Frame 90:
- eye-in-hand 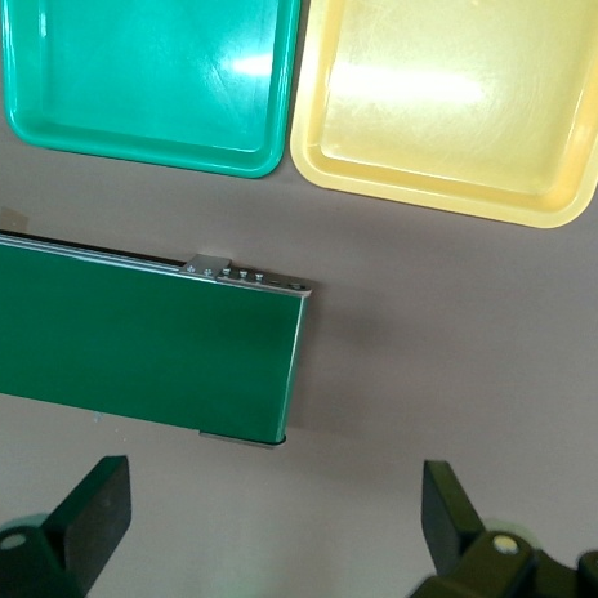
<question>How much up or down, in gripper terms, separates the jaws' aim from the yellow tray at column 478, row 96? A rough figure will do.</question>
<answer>Up by 20 cm</answer>
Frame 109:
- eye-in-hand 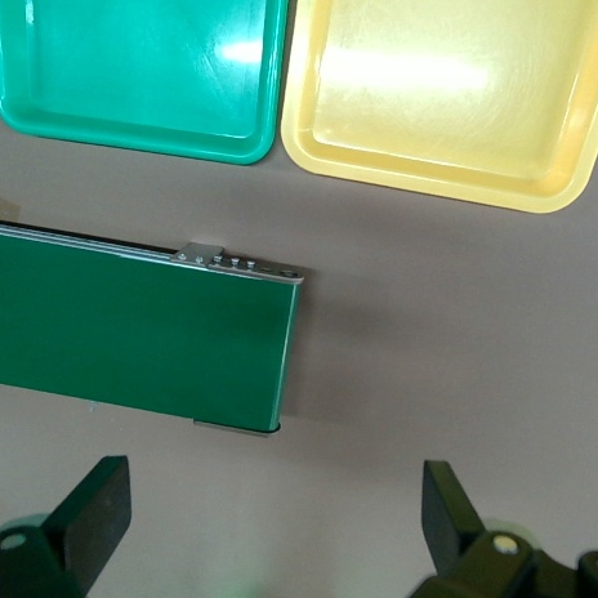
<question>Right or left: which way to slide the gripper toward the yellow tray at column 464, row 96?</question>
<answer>Right</answer>
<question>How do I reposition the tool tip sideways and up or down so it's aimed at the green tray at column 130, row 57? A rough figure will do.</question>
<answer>Left by 15 cm; up by 23 cm</answer>
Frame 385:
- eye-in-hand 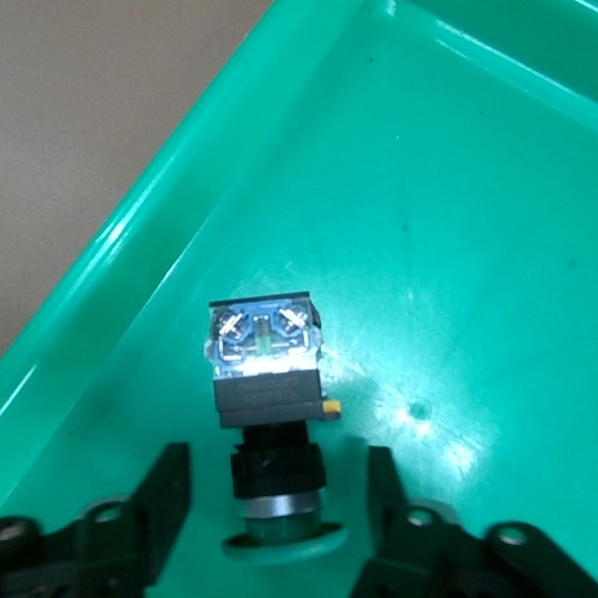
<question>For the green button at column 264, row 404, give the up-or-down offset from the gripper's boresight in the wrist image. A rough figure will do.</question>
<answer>Up by 3 cm</answer>
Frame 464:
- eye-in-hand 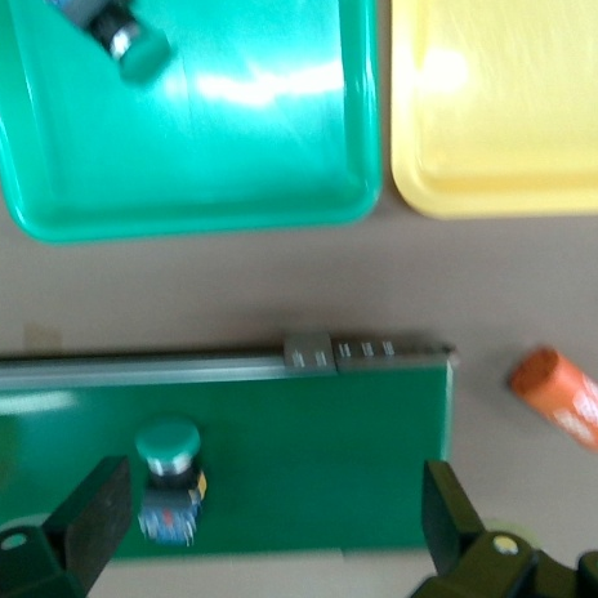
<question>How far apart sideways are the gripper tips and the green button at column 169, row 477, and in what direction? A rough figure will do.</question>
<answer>Left by 8 cm</answer>
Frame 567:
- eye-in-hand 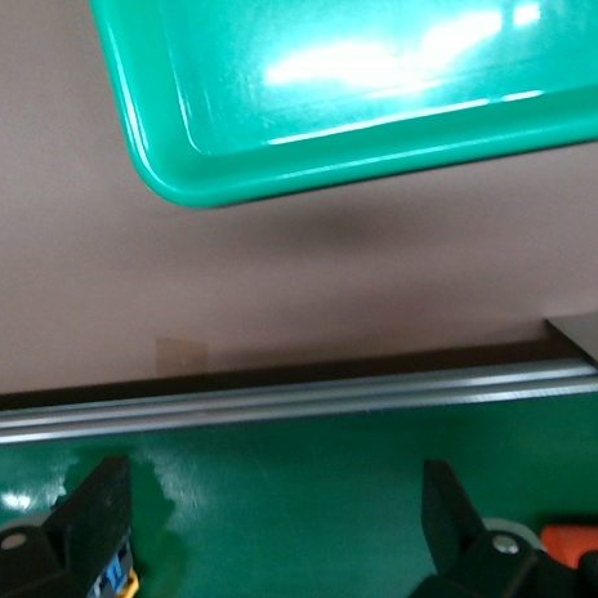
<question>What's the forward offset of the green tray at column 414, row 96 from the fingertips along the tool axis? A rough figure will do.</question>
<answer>About 8 cm</answer>
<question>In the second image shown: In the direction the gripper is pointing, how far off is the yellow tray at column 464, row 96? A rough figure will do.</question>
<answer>About 29 cm</answer>
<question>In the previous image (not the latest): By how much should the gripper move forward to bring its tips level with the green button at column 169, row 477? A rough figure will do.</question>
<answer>About 16 cm</answer>
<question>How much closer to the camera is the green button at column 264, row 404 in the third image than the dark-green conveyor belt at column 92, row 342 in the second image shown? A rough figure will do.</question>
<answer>30 cm</answer>
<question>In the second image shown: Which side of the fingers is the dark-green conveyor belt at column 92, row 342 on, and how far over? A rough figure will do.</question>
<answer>Left by 19 cm</answer>
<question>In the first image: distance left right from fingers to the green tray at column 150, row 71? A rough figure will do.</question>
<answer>Left by 13 cm</answer>
